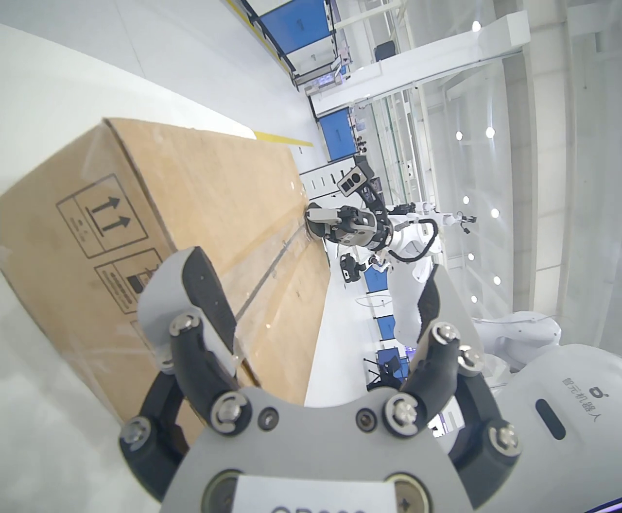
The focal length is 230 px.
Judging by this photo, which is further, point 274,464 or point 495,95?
point 495,95

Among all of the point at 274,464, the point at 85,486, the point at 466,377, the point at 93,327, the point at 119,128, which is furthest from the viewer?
the point at 85,486

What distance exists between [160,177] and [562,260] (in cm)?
674.6

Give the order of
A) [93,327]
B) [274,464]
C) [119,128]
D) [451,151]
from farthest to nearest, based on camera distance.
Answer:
[451,151] > [93,327] > [119,128] > [274,464]

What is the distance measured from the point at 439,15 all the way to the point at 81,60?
675.9cm

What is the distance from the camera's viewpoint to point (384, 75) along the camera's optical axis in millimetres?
4658

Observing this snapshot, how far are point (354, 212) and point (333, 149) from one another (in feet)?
20.38

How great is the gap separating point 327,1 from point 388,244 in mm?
4357

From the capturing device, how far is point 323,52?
13.606ft

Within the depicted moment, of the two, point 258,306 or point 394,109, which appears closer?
point 258,306

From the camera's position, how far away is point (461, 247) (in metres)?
6.31

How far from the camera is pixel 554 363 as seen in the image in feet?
1.28

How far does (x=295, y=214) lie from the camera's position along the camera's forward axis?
0.32m

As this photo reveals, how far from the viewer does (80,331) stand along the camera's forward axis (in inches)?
5.18

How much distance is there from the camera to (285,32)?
335.6 centimetres

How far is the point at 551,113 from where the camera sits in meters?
3.59

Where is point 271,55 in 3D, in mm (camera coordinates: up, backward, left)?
(3141, -3490, 729)

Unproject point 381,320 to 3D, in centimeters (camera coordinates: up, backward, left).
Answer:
(-180.8, -653.2, -178.5)

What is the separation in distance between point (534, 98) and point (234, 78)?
4.80m

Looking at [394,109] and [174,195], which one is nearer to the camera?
[174,195]

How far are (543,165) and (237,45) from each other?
5.24 metres

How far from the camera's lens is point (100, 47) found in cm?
86.9

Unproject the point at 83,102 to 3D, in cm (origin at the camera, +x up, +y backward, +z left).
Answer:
(16.3, -22.5, 25.0)
